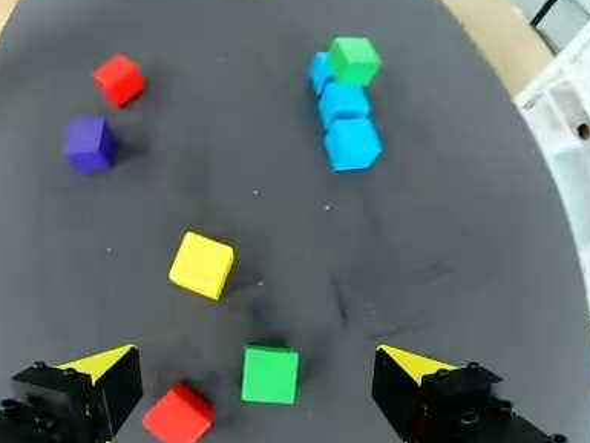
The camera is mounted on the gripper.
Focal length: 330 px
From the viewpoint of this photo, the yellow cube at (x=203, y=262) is 19 centimetres away.
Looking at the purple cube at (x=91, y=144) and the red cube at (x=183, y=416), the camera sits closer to the red cube.
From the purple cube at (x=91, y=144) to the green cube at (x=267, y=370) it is 19 centimetres.
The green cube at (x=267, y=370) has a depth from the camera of 17 centimetres.
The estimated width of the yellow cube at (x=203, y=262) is 3 centimetres.
